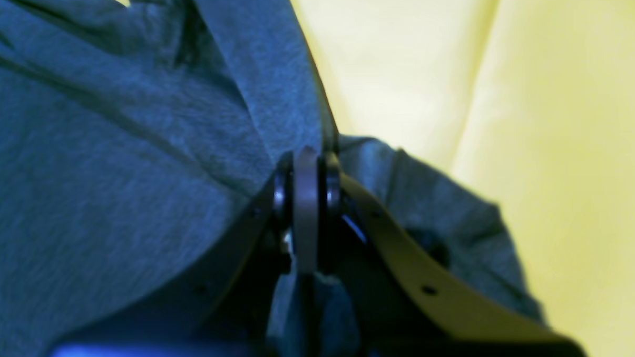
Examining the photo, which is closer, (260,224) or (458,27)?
(260,224)

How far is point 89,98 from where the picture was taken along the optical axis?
16.1 cm

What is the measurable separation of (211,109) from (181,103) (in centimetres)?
1.8

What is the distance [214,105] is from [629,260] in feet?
0.77

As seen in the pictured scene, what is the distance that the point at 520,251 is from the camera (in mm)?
149

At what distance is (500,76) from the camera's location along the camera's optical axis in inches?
6.44

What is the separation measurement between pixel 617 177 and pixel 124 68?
27.8cm

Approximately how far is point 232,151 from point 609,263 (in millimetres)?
204

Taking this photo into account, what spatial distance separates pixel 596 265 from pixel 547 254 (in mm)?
25

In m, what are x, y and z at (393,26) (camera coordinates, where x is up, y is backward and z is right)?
(0.088, -0.168, 0.044)

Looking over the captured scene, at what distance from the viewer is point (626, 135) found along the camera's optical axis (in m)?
0.16

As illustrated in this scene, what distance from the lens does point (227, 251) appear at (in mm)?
68

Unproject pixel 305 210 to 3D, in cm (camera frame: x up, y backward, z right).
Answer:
(-1.0, -9.1, -0.4)

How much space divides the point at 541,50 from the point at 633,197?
9.3 cm

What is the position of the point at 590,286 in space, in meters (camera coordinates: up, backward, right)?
(-0.055, -0.147, 0.140)

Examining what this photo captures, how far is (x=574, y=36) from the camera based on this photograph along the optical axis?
0.17m

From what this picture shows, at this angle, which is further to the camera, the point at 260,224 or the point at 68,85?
the point at 68,85

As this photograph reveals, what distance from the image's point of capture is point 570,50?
0.17 m

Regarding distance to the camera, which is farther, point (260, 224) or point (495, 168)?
point (495, 168)

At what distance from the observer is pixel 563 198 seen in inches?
6.05

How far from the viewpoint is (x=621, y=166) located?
15.6 cm
